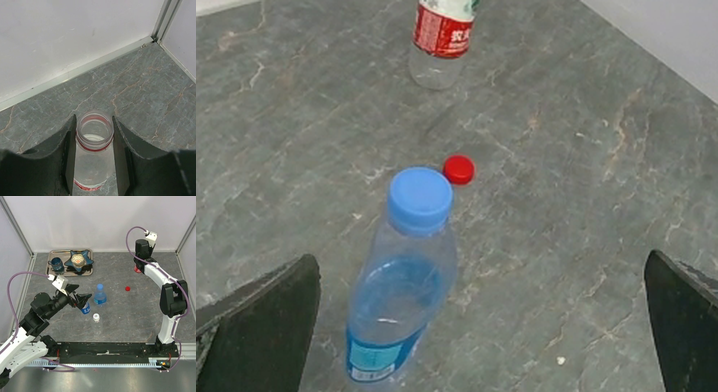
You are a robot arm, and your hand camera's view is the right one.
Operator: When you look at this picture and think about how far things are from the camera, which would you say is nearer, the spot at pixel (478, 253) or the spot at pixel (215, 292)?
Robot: spot at pixel (215, 292)
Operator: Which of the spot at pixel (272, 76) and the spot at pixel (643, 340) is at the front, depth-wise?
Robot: spot at pixel (643, 340)
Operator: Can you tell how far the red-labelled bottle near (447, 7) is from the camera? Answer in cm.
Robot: 57.4
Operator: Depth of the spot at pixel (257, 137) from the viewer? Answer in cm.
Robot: 57.3
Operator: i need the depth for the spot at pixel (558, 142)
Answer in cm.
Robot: 65.4
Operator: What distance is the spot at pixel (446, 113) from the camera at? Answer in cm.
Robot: 64.7
